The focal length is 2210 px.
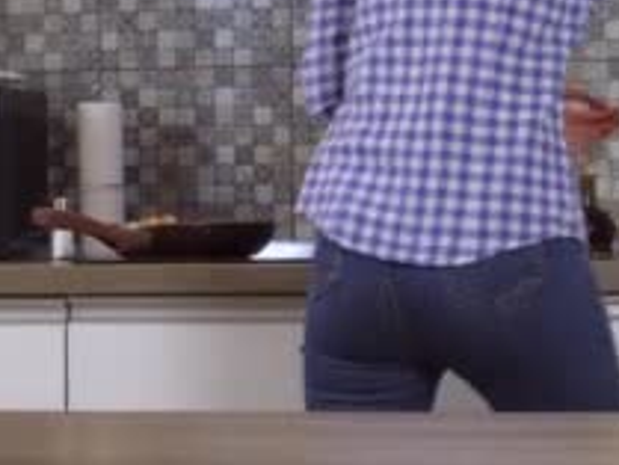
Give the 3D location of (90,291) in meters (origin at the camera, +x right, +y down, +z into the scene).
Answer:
(-0.26, 0.07, 2.61)

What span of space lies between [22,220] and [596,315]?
3.68ft

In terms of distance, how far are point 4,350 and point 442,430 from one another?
1.33m

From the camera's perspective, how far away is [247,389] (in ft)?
8.55

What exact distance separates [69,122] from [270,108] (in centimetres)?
30

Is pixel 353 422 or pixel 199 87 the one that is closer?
pixel 353 422

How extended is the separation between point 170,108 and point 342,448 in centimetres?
193

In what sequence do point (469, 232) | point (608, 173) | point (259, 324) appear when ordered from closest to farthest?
point (469, 232) < point (259, 324) < point (608, 173)

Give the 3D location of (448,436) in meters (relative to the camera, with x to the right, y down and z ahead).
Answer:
(0.09, 0.13, 1.36)

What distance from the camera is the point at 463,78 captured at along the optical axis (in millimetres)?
2001

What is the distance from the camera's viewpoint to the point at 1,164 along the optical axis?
111 inches

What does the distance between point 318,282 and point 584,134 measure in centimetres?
97

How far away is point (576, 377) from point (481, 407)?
1.87ft

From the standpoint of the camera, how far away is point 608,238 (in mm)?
2736

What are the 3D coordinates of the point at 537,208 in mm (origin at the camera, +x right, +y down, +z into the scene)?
(207, -22, 2006)

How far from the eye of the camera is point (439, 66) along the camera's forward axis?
6.58 feet

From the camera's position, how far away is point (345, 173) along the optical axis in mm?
2046

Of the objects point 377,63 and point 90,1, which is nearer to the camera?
point 377,63

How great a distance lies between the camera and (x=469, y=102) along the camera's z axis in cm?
200

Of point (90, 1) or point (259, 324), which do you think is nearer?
point (259, 324)

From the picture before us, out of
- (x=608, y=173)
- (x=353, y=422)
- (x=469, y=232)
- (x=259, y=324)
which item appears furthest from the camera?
(x=608, y=173)

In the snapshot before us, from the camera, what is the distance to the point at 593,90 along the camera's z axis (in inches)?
122

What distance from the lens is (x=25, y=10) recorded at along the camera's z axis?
3.23 meters
